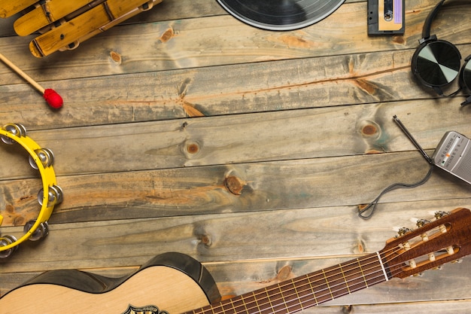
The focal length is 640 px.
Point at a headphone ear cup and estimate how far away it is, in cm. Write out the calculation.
Location: (436, 63)
Edges: (417, 78), (457, 48)
Apparent size = sqrt((457 - 417)^2 + (78 - 48)^2) = 50 px
Physical size ≈ 8.9 cm
Distance = focal length * physical size / apparent size = 640 * 8.9 / 50 = 113.9 cm
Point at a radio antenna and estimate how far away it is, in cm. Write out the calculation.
Location: (412, 139)
Edges: (393, 116), (432, 163)
Apparent size = sqrt((432 - 393)^2 + (163 - 116)^2) = 61 px
Physical size ≈ 11.1 cm
Distance = focal length * physical size / apparent size = 640 * 11.1 / 61 = 116.5 cm
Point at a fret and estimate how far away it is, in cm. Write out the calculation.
Location: (372, 269)
Edges: (369, 254), (375, 284)
Apparent size = sqrt((375 - 369)^2 + (284 - 254)^2) = 31 px
Physical size ≈ 5.0 cm
Distance = focal length * physical size / apparent size = 640 * 5.0 / 31 = 103.2 cm
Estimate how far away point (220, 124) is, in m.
1.190
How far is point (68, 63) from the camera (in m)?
1.195
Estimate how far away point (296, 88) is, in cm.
118.2
